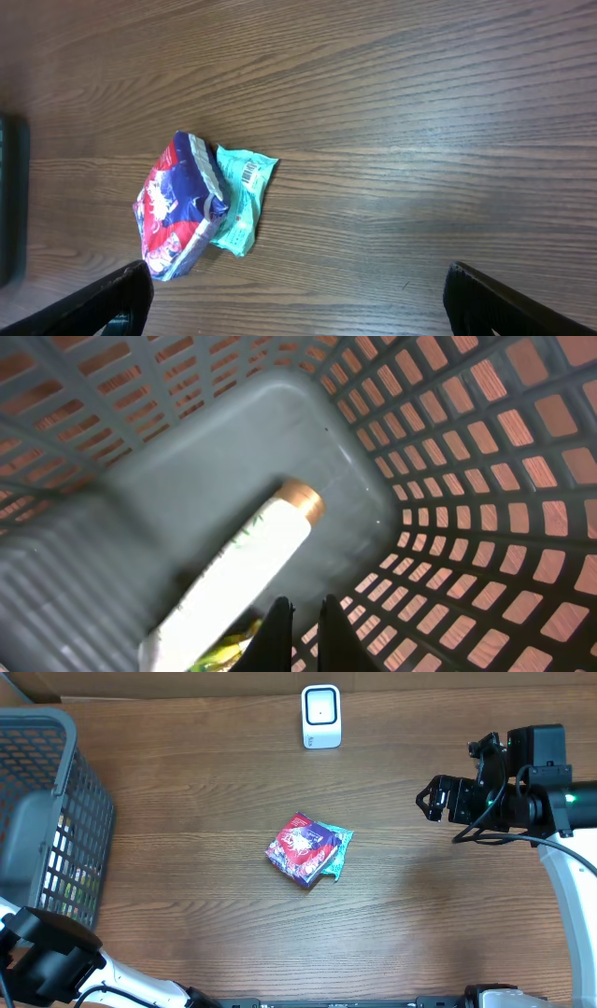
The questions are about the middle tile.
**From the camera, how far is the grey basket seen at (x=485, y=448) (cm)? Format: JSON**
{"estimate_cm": 21.6}

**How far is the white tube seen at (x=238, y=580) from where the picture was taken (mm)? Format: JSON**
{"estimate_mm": 255}

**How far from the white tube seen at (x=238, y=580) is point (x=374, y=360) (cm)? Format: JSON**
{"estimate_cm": 21.1}

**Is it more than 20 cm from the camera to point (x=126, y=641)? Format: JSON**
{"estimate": true}

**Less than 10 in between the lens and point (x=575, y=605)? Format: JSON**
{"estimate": true}

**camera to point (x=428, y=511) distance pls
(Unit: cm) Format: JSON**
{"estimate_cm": 29.8}

